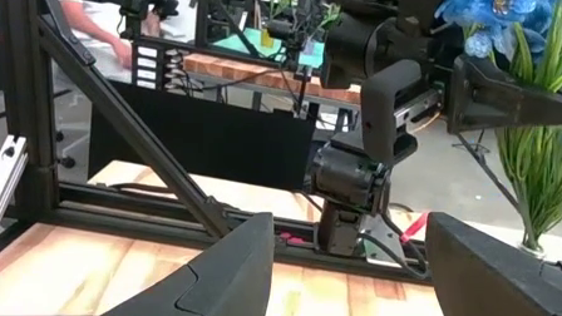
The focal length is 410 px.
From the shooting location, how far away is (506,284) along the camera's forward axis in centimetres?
6.6

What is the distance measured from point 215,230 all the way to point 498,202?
2.721m

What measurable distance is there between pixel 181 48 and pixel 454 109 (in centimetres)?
143.5

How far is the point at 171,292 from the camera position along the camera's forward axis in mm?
66

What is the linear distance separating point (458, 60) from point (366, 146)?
78 mm

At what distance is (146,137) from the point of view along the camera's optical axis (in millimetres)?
460

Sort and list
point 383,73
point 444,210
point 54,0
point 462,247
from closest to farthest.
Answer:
1. point 462,247
2. point 383,73
3. point 54,0
4. point 444,210

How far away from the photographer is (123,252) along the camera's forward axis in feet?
1.566

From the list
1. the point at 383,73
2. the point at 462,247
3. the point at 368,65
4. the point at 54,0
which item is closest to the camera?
the point at 462,247

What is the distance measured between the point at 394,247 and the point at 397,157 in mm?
275

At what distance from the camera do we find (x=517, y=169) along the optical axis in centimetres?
26.9

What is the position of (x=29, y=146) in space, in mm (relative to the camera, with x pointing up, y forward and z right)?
(13, 465, -270)

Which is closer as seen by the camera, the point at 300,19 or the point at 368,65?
the point at 368,65

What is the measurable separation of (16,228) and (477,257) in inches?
21.01

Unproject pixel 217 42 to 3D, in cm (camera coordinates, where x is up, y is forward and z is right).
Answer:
(46.7, 167.5, -25.0)

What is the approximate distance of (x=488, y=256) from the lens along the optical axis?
7.4cm

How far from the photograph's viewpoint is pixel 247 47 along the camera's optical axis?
1.604 metres

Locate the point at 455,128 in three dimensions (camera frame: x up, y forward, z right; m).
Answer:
(0.021, 0.271, 0.121)

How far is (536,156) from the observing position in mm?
258

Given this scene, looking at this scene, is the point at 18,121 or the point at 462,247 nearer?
the point at 462,247

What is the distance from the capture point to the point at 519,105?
24.3 centimetres

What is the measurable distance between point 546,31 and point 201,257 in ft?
0.807
